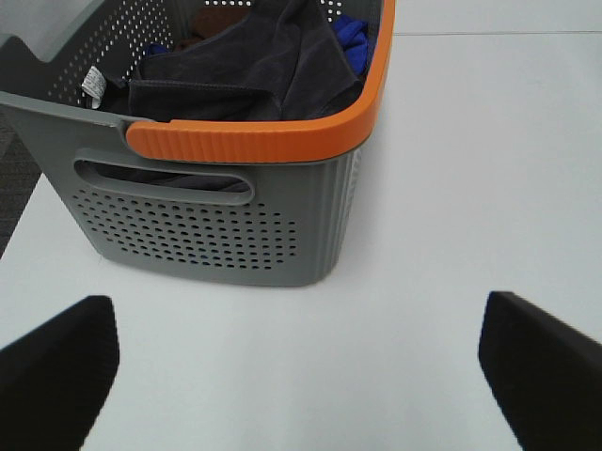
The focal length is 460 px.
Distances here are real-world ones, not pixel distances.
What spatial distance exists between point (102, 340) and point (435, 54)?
655mm

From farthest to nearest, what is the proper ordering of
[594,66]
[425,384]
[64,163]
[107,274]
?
[594,66] → [107,274] → [425,384] → [64,163]

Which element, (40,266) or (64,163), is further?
(40,266)

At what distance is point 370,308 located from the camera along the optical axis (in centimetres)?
39.9

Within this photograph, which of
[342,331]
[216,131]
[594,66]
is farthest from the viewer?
[594,66]

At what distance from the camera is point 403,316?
0.394 meters

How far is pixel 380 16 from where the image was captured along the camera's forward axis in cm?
35.7

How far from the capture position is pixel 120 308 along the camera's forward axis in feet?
1.315

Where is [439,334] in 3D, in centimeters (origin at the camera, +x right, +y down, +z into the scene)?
(11.5, 10.6, 38.3)

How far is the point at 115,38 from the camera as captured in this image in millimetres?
463

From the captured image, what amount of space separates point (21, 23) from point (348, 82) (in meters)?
0.372

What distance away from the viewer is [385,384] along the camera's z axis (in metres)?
0.356

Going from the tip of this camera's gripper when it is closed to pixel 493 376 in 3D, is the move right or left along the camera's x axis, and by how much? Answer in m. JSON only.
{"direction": "right", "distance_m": 0.048}

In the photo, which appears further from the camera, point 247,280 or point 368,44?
point 368,44

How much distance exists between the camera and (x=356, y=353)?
0.372 metres

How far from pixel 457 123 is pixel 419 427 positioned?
362 millimetres

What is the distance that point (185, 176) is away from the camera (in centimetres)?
32.6

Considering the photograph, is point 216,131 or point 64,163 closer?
point 216,131

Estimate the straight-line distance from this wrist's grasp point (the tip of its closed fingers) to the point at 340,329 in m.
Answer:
0.277

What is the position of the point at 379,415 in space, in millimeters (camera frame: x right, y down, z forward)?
(59, 154, 341)

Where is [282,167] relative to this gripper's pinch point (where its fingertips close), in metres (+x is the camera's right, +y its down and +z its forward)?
(-0.010, -0.055, 0.161)

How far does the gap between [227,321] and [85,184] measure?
157 mm

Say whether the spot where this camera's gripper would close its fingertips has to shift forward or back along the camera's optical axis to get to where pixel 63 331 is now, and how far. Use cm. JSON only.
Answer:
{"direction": "back", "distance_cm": 2.5}

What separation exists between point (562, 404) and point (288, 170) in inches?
8.33

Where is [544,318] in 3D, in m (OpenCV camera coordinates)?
(0.053, 0.025, 0.102)

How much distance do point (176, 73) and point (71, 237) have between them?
0.671 feet

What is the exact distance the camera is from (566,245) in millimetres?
442
